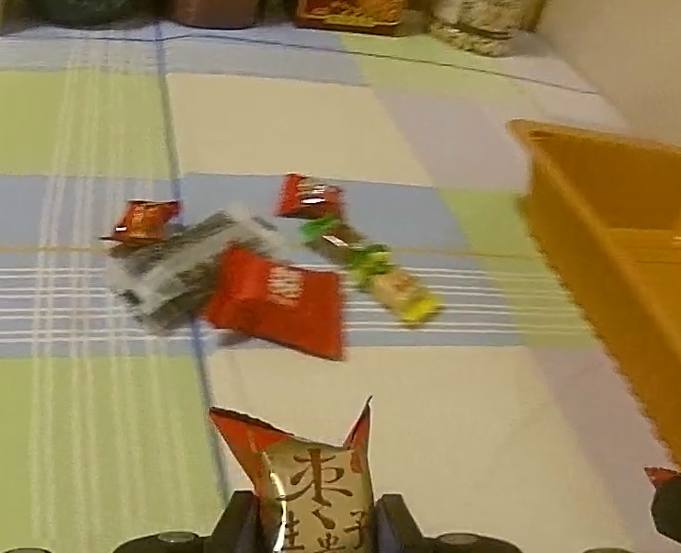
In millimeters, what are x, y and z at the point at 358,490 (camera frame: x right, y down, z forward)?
(4, 47, 145)

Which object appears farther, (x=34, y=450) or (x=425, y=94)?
(x=425, y=94)

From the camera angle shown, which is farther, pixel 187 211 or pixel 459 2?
pixel 459 2

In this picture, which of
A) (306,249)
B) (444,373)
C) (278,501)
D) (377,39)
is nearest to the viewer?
(278,501)

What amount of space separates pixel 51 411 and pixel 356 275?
17.3 centimetres

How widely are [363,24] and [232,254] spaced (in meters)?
0.410

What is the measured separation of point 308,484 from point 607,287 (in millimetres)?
263

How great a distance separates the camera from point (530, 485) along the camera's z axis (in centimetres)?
29.0

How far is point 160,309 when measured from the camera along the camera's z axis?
305mm

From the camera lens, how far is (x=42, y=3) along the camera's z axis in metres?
0.530

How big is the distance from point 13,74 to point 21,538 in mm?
376

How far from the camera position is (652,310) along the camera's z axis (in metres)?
0.303

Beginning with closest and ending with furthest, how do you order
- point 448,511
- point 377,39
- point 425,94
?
point 448,511 < point 425,94 < point 377,39

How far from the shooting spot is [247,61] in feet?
1.821

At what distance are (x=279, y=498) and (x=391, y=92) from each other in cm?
47.0

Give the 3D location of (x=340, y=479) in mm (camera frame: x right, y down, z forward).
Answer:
(0, 45, 147)

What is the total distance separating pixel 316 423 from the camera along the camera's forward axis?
293 mm

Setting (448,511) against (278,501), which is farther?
(448,511)

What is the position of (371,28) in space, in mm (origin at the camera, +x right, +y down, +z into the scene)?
(32, -247, 654)

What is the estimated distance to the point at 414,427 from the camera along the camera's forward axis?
0.991ft

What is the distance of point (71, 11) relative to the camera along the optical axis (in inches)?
21.05

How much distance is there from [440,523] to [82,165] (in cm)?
29.4

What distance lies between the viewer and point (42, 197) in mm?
367
